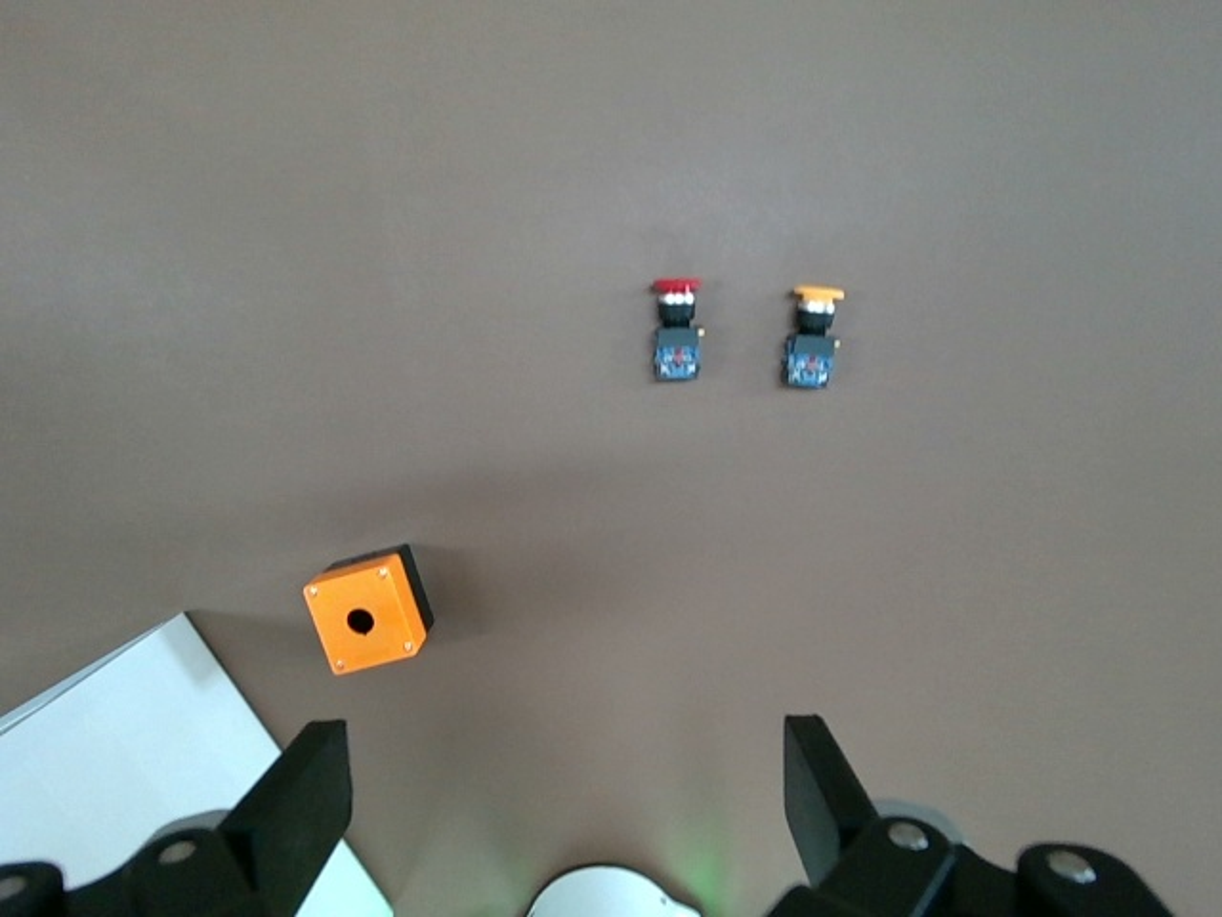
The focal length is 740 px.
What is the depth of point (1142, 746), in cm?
67.5
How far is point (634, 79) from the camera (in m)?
0.567
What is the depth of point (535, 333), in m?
0.604
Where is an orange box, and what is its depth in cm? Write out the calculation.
Pixel: (367, 602)
Edge pixels: (317, 628), (422, 593)
Span in pixels = √((422 − 317)² + (628 − 593)²) = 111 px
Real span ≈ 8.5 cm
Distance = focal length × real span ÷ span in pixels = 740 × 8.5 ÷ 111 = 56.7 cm
